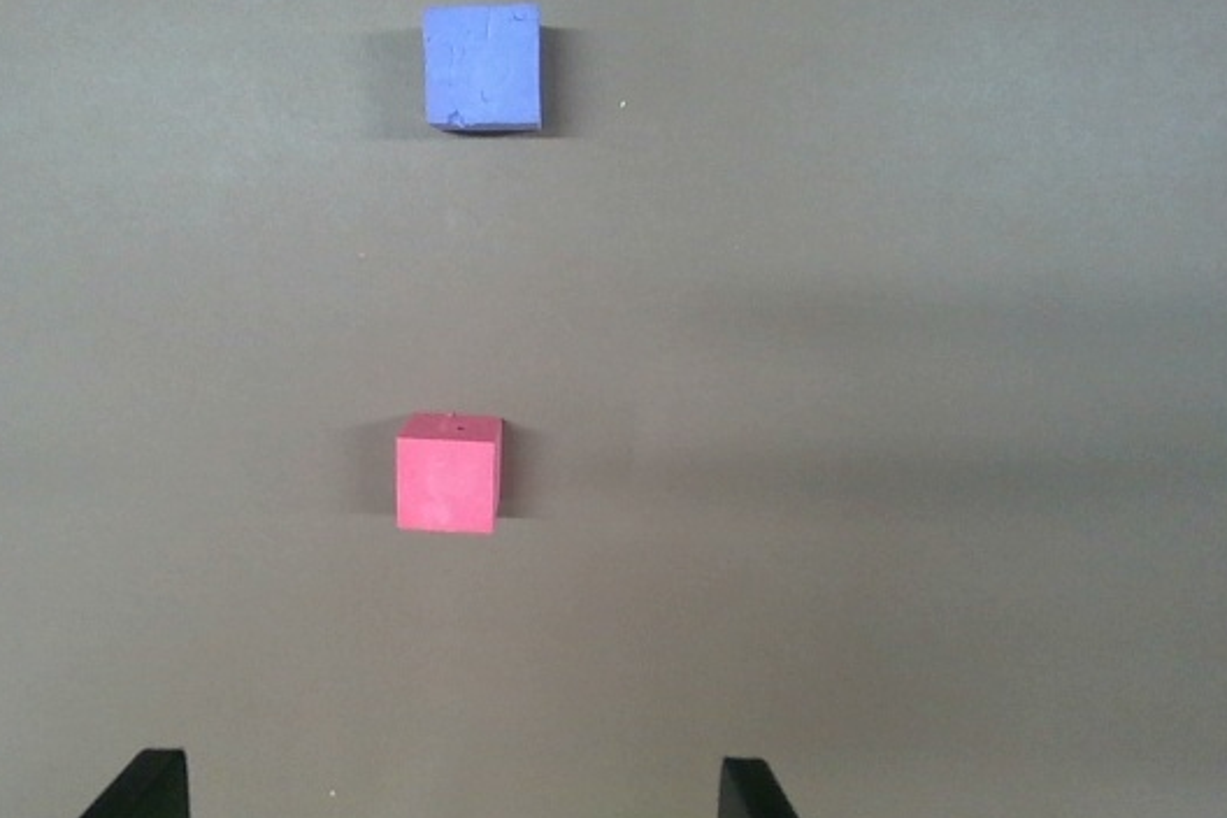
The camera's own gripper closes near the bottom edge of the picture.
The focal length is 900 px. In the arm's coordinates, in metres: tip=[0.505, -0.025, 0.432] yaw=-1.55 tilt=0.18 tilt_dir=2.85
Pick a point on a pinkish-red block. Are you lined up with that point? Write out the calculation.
Pinkish-red block: pixel (445, 451)
Where the gripper would land: (532, 390)
Gap right in the image: about -0.052 m
Gap up in the image: about -0.027 m
Image right, in the arm's axes = (cos(yaw), sin(yaw)) = (cos(-1.55), sin(-1.55)) = (0.021, -1.000)
Image up, in the arm's axes = (-sin(yaw), cos(yaw)) = (1.000, 0.021)
Move = gap right * image right + gap up * image up = -0.052 * (0.021, -1.000) + (-0.027) * (1.000, 0.021) = (-0.028, 0.051) m
New position = tip + move = (0.505, -0.025) + (-0.028, 0.051) = (0.477, 0.026) m
Distance to move = sqrt((-0.028)^2 + 0.051^2) = 0.058 m
Lined up (within 0.02 m)? 0.058 >= 0.02, so no
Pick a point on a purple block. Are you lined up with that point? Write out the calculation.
Purple block: pixel (482, 49)
Where the gripper would land: (532, 390)
Gap right in the image: about -0.021 m
Gap up in the image: about 0.194 m
Image right, in the arm's axes = (cos(yaw), sin(yaw)) = (cos(-1.55), sin(-1.55)) = (0.021, -1.000)
Image up, in the arm's axes = (-sin(yaw), cos(yaw)) = (1.000, 0.021)
Move = gap right * image right + gap up * image up = -0.021 * (0.021, -1.000) + 0.194 * (1.000, 0.021) = (0.194, 0.025) m
New position = tip + move = (0.505, -0.025) + (0.194, 0.025) = (0.699, 0.000) m
Distance to move = sqrt(0.194^2 + 0.025^2) = 0.196 m
Lined up (within 0.02 m)? 0.196 >= 0.02, so no
